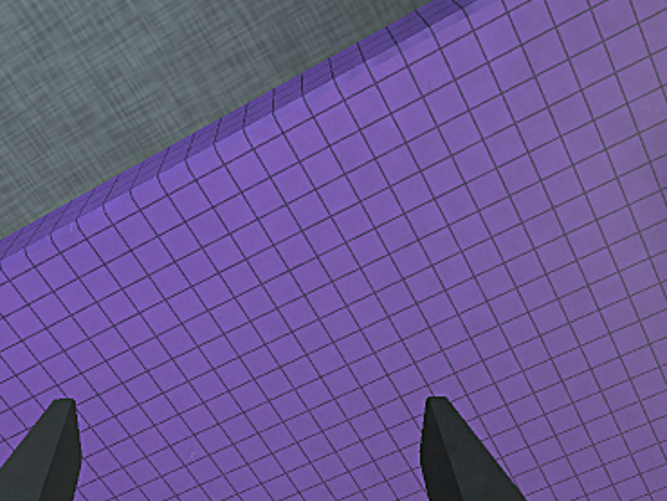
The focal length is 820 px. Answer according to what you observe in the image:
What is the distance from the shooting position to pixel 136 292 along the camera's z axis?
0.23 m

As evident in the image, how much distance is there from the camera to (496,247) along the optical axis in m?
0.23

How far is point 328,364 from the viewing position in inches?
9.72

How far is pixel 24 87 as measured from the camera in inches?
31.66

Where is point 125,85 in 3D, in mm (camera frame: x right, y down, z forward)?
(-207, -165, 809)

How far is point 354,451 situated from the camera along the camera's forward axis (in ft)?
0.86

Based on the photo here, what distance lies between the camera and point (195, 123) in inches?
32.64

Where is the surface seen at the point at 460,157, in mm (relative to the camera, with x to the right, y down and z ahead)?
(33, -25, 222)

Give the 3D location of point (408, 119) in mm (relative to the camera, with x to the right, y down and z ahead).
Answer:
(19, -34, 217)

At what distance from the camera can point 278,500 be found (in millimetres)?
268

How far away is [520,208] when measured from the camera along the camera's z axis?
229 millimetres

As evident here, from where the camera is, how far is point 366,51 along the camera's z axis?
22.0 centimetres
